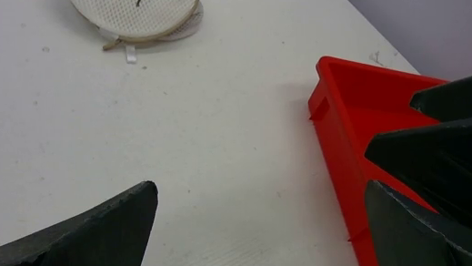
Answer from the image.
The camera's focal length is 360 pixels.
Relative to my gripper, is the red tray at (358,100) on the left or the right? right
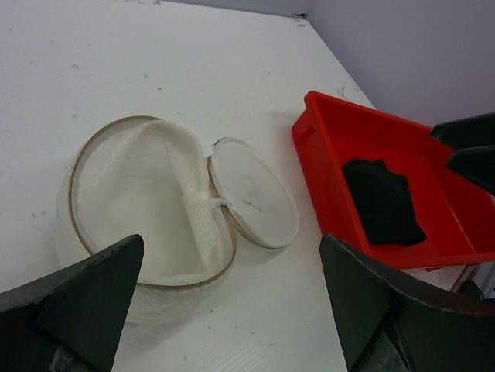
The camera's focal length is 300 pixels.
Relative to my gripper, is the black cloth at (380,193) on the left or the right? right
